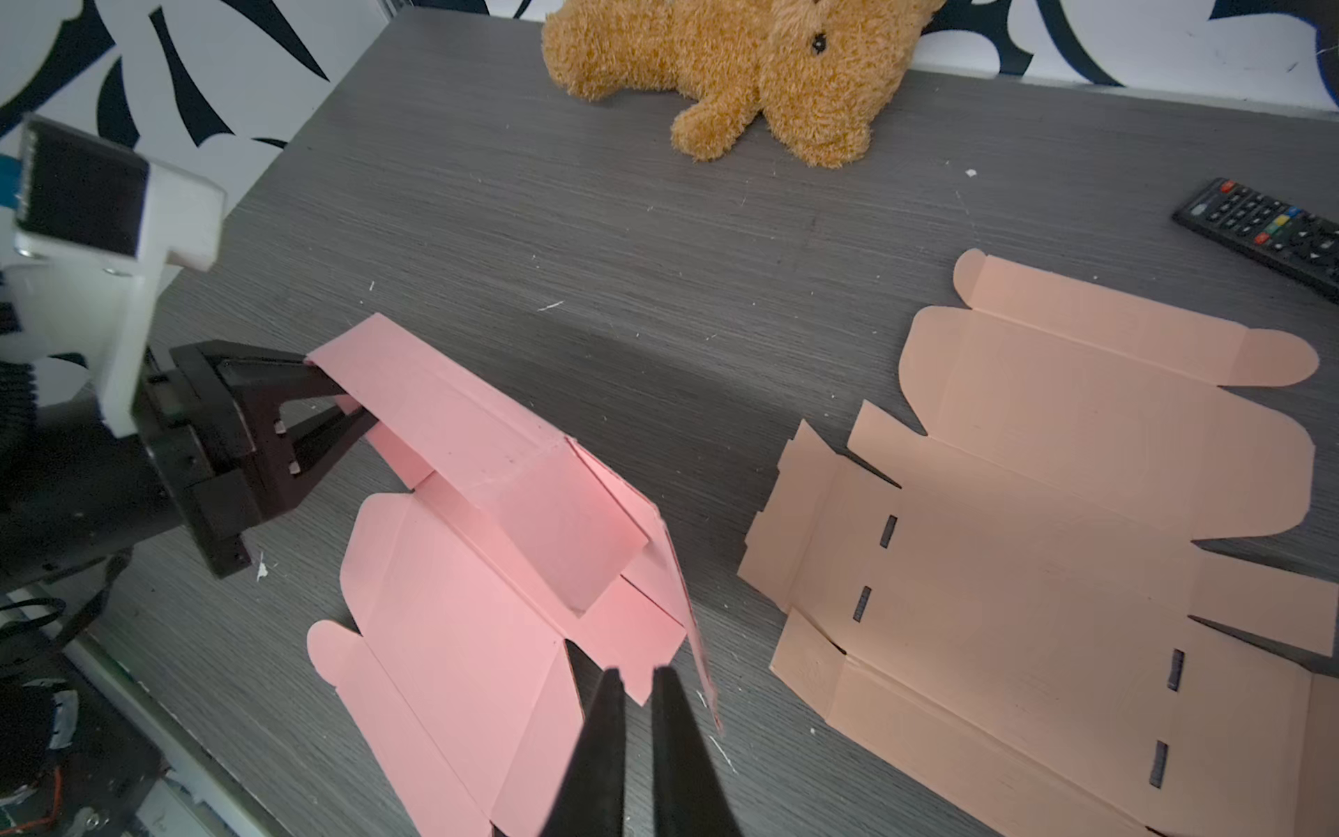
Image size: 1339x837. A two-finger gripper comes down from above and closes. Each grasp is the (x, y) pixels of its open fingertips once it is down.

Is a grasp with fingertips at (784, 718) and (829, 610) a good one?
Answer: Yes

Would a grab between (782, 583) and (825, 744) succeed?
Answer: No

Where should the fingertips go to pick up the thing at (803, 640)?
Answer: [[774, 697], [822, 613]]

